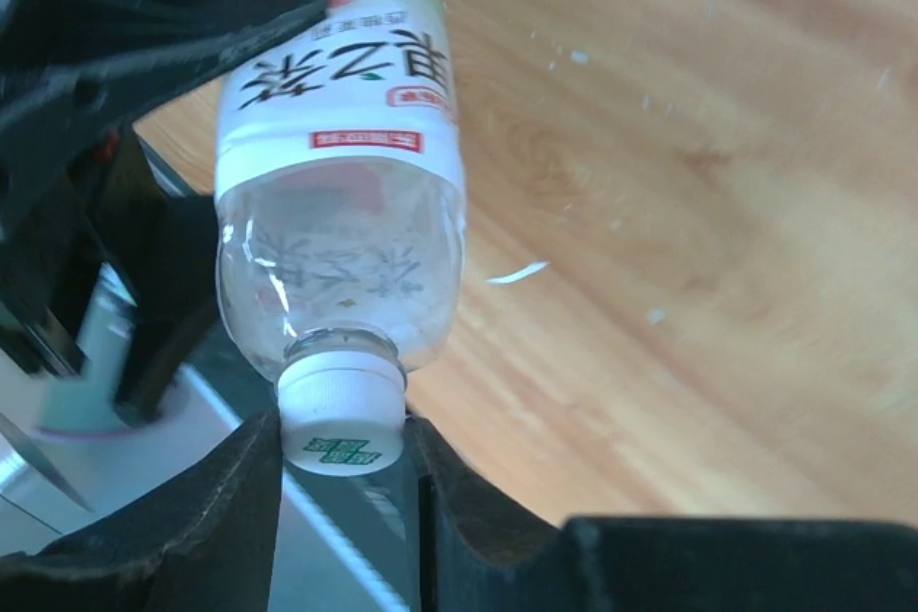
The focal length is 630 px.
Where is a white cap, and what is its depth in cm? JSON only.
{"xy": [341, 416], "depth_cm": 14.1}
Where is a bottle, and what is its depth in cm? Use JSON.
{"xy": [341, 220], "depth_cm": 15.6}
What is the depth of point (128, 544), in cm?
7.0
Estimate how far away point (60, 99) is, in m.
0.147
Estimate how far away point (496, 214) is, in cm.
33.1
